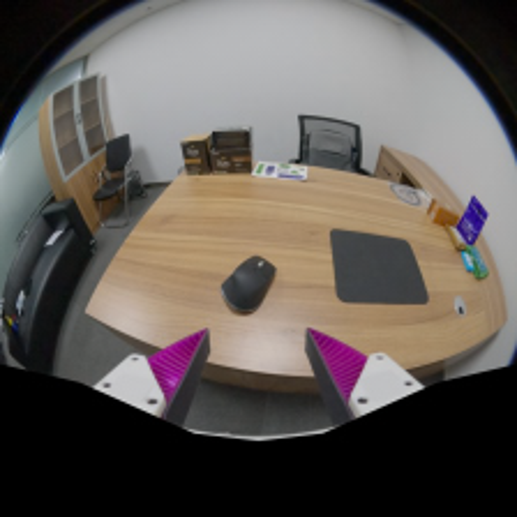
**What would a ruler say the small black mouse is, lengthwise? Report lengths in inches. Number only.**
4.2

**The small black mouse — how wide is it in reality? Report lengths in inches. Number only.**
2.4

